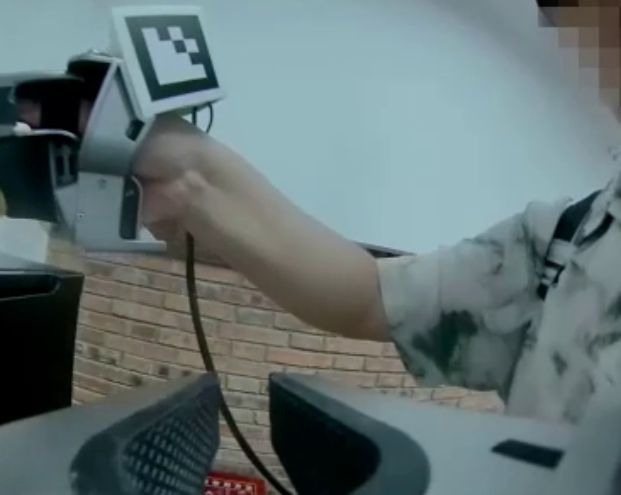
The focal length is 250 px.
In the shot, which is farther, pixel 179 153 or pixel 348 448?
pixel 179 153

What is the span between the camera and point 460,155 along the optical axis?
2.987ft

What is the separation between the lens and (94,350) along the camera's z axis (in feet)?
2.042

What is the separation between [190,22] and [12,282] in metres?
0.304

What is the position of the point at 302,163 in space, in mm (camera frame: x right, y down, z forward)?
(-17, -239, 715)

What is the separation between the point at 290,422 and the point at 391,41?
4.020ft

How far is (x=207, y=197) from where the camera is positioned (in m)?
0.169

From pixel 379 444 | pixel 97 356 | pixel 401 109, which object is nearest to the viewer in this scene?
pixel 379 444

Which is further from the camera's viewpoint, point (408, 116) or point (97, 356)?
point (408, 116)

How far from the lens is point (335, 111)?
0.759 m

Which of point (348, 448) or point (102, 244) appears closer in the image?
point (348, 448)

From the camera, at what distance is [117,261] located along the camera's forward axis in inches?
26.63

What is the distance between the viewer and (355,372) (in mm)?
890

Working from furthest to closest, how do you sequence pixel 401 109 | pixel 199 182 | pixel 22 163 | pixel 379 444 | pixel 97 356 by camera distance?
1. pixel 401 109
2. pixel 97 356
3. pixel 199 182
4. pixel 22 163
5. pixel 379 444

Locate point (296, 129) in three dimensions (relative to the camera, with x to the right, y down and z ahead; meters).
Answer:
(-0.032, -0.346, 0.716)

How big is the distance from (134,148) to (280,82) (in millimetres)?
757

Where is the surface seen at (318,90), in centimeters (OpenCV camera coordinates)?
(4.2, -49.4, 74.7)

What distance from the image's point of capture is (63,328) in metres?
0.232

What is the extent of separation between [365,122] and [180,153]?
77.3cm

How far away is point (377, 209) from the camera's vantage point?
2.562 feet

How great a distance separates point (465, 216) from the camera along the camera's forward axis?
35.24 inches

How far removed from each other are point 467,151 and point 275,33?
0.818 metres

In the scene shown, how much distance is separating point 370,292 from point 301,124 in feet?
2.111
